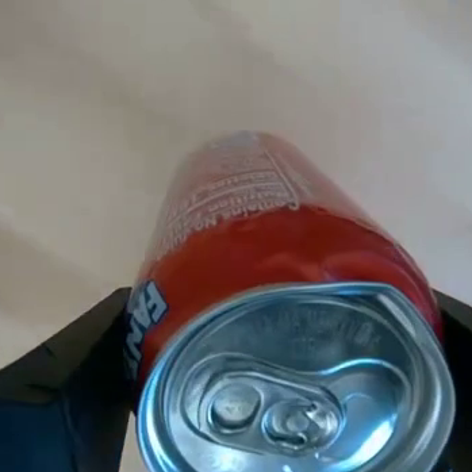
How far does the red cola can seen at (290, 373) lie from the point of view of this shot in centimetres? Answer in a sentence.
From the viewpoint of this photo, the red cola can seen at (290, 373) is 6.8 centimeters away.
